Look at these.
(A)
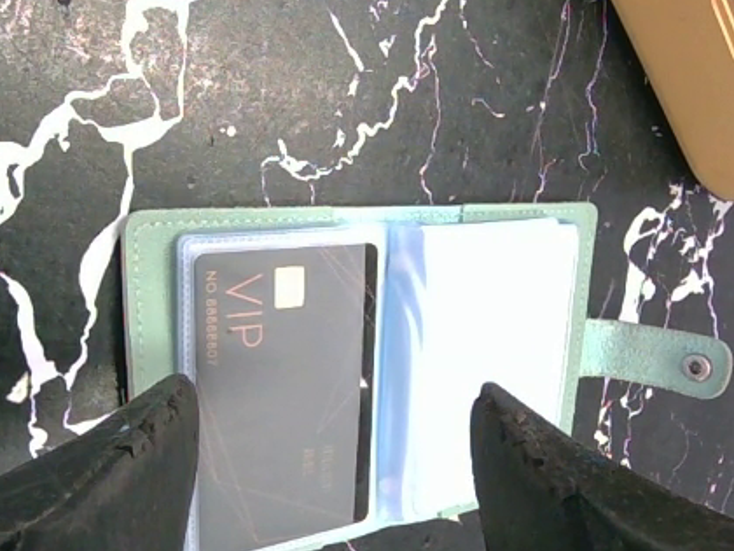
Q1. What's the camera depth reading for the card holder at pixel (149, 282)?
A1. Approximately 0.186 m.

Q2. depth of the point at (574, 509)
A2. Its depth is about 0.085 m.

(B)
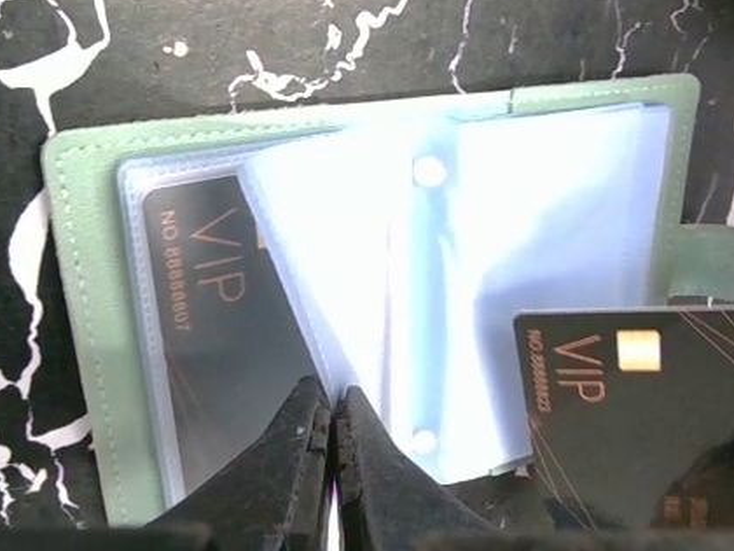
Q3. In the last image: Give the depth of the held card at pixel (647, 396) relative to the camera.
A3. Depth: 0.173 m.

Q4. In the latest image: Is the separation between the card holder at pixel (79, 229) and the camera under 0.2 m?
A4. Yes.

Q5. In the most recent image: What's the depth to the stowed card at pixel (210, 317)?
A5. 0.158 m, roughly.

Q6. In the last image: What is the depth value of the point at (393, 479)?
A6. Roughly 0.093 m from the viewpoint.

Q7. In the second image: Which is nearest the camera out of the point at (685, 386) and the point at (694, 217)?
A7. The point at (685, 386) is the nearer one.

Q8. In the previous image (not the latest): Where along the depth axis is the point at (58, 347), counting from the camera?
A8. Around 0.183 m.

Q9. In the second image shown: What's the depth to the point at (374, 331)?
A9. It's about 0.176 m away.

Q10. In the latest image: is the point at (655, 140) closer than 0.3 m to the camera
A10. Yes.

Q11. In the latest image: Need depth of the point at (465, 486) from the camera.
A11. Roughly 0.213 m.

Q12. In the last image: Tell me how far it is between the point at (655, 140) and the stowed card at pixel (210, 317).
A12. About 0.120 m apart.

